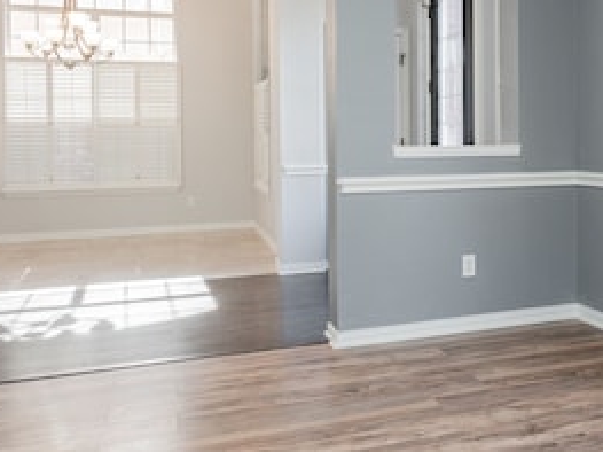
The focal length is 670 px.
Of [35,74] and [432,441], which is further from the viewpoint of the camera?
[35,74]

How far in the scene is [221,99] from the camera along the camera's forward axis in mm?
8400

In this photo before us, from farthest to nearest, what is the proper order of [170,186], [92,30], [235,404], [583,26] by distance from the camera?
[170,186] → [92,30] → [583,26] → [235,404]

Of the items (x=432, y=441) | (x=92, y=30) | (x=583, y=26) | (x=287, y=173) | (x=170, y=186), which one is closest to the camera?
(x=432, y=441)

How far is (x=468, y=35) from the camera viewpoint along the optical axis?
5.02m

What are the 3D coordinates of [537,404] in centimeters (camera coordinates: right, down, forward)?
(100, 75, 279)

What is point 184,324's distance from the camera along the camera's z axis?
4389 millimetres

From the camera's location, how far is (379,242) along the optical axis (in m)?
3.75

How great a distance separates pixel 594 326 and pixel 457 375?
1.12m

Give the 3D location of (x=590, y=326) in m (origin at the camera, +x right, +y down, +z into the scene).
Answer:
(1.69, 0.60, 3.79)

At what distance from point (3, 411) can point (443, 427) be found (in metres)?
1.83

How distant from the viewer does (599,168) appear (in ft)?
12.0

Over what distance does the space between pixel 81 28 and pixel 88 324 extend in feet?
12.2

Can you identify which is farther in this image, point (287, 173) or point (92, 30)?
point (92, 30)

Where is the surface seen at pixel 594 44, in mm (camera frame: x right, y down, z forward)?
(1715, -1058, 3611)

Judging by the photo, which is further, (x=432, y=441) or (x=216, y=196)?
(x=216, y=196)

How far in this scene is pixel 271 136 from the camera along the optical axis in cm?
624

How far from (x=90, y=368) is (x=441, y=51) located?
3.74 m

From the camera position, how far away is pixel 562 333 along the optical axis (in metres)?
3.71

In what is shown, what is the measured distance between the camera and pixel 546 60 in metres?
3.79

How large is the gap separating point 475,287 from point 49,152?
5.89 meters

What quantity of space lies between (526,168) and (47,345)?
9.35 ft

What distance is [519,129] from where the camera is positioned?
12.6 ft
